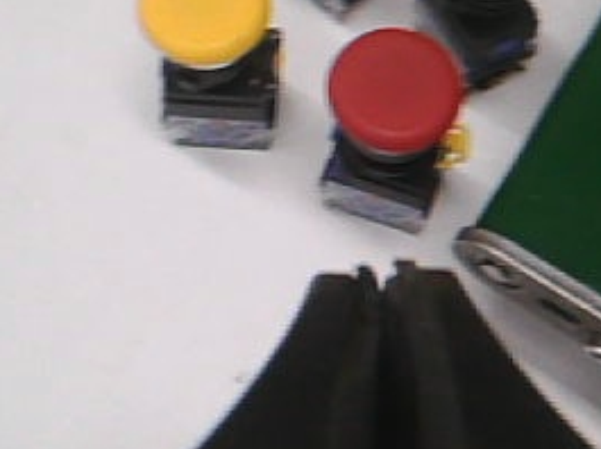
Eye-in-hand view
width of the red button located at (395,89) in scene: 36 mm
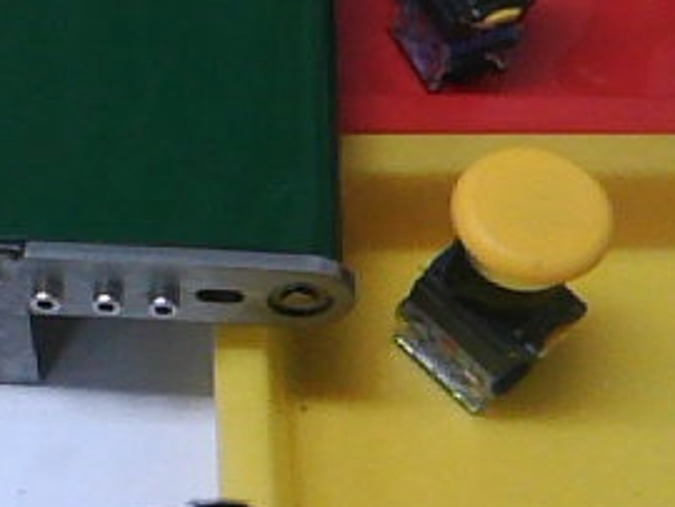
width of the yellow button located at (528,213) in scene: 37 mm
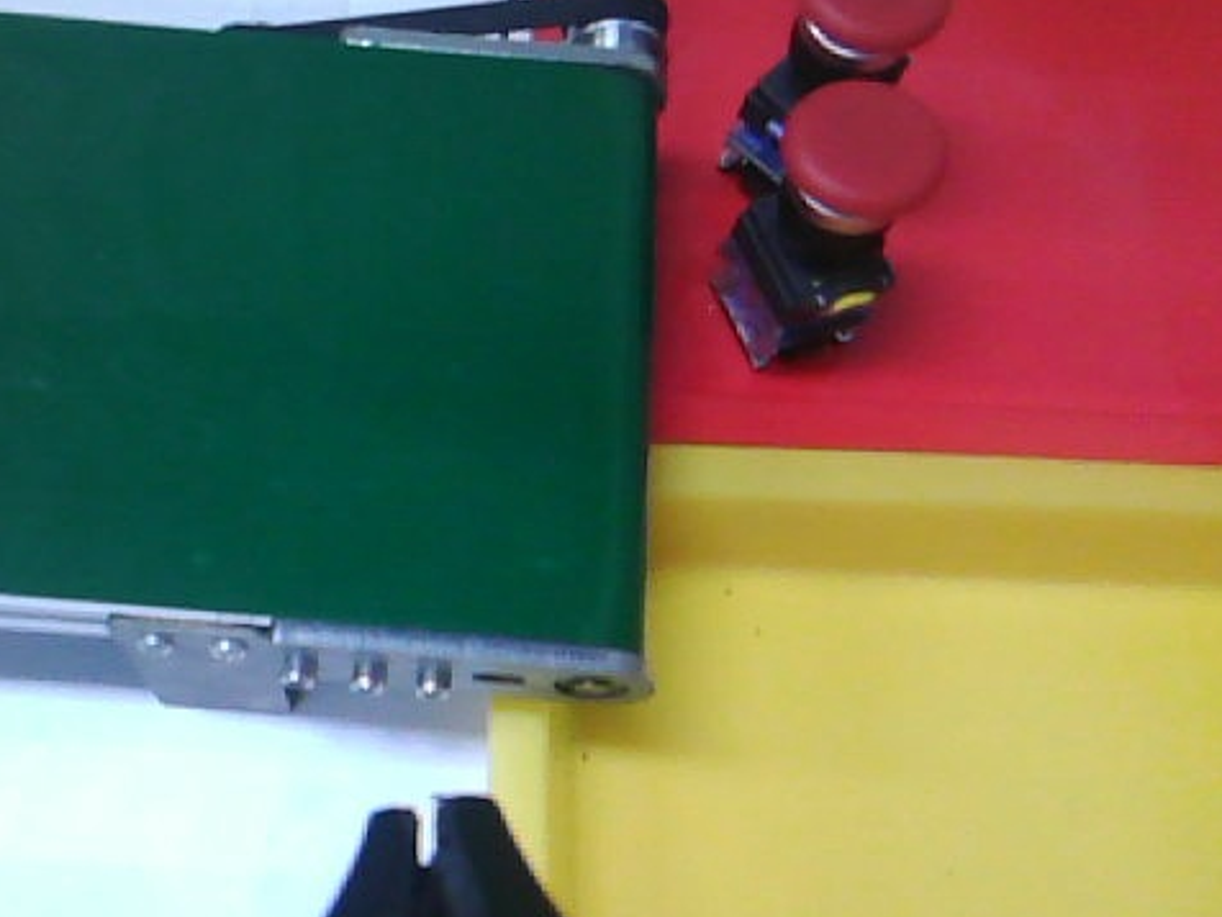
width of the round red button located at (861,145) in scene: 36 mm
